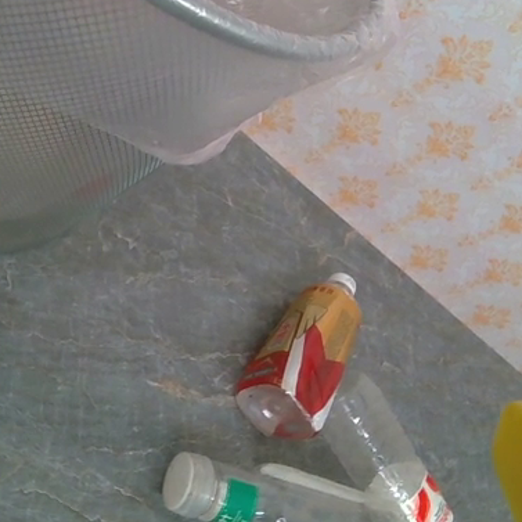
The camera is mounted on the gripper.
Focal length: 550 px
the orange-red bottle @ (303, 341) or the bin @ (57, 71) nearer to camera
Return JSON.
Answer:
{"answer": "bin"}
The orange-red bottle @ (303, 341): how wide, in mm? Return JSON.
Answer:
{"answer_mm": 73}
